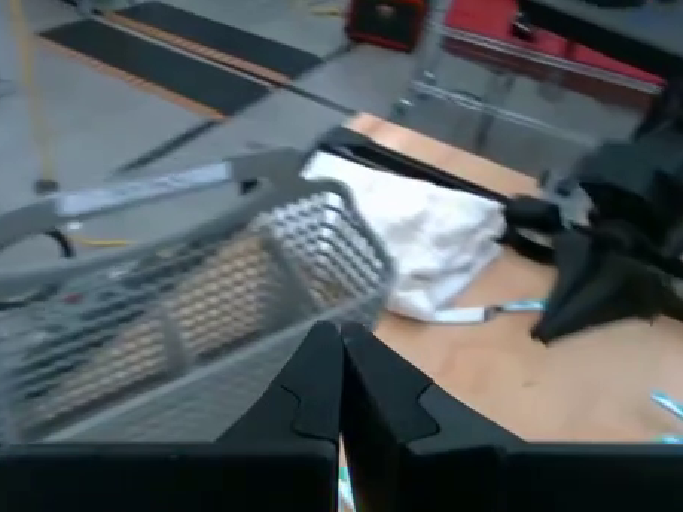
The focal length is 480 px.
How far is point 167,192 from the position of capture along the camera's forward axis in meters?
0.28

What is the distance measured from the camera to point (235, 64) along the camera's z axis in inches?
105.09

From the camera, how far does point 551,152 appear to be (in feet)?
6.98

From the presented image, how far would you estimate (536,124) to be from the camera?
225.8 cm

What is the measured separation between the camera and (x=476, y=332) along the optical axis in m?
0.50

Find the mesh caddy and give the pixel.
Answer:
(116, 319)

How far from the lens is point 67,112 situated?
2088 millimetres

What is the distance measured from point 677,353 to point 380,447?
0.57m

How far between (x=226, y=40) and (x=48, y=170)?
153.6 centimetres

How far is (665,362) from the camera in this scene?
1.673 ft

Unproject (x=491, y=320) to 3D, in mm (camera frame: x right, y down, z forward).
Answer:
(153, 67, 511)

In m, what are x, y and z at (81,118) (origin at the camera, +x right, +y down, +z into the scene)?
(-1.169, -0.619, 2.066)

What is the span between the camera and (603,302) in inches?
13.74

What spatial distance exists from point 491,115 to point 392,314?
2014 millimetres

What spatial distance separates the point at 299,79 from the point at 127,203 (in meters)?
2.55

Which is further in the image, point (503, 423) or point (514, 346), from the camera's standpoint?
point (514, 346)

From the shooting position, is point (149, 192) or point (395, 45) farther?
point (395, 45)

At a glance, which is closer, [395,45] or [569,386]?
[569,386]
